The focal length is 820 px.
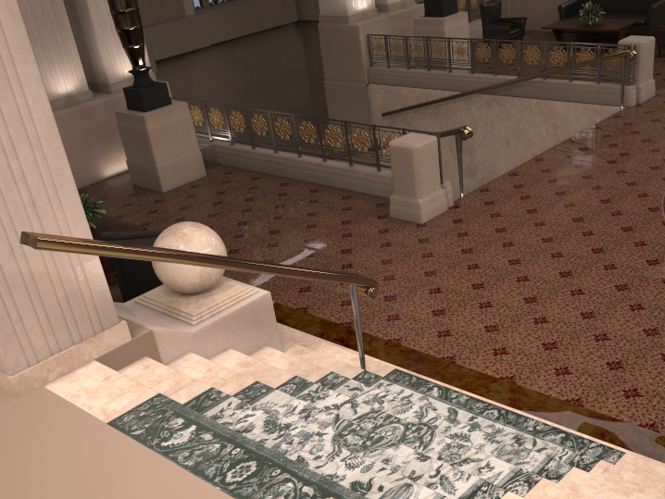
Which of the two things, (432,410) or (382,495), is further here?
(432,410)

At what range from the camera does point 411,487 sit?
3563mm

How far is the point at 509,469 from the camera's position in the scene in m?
3.95

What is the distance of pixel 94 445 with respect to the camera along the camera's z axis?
13.1 ft

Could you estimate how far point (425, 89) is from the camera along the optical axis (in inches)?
554

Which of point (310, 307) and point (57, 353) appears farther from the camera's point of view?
point (310, 307)

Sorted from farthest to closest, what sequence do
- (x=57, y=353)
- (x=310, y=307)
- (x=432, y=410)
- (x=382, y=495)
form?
(x=310, y=307), (x=432, y=410), (x=57, y=353), (x=382, y=495)

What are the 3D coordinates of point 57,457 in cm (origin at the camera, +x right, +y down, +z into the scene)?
(-133, 101, 394)

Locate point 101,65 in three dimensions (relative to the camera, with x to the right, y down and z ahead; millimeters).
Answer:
(-3103, -2434, 11821)

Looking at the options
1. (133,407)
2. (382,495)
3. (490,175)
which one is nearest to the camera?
(382,495)

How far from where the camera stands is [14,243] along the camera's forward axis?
4.42 m

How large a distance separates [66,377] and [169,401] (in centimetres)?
76

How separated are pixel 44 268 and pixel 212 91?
1765 centimetres

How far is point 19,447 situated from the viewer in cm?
407

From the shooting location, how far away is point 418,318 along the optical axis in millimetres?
6787

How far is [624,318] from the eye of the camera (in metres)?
6.30

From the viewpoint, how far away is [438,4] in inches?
562

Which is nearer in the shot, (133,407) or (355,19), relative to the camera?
(133,407)

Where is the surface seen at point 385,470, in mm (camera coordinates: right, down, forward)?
(245, 1026, 3701)

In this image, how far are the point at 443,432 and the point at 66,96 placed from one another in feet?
28.1

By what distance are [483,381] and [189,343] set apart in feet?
6.85

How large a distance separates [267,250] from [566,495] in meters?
5.31

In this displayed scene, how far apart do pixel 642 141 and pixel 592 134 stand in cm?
70
